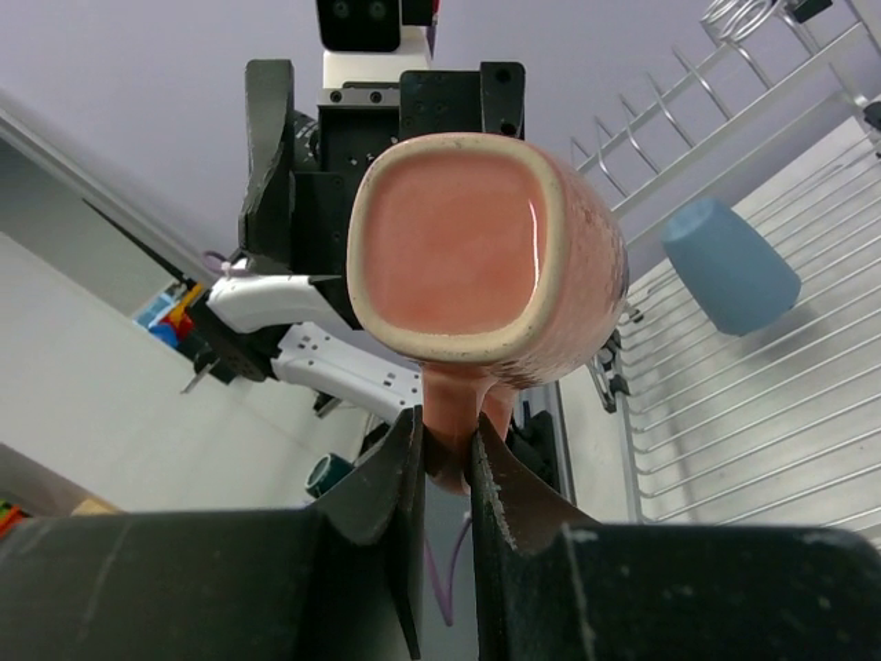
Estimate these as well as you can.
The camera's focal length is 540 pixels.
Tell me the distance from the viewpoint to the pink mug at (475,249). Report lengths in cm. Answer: 10.0cm
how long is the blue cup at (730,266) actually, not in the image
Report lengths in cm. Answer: 12.2cm
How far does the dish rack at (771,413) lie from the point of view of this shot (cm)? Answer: 45.0cm
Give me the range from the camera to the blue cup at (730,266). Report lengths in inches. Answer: 17.1in
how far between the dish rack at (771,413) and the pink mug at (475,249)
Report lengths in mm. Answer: 446mm
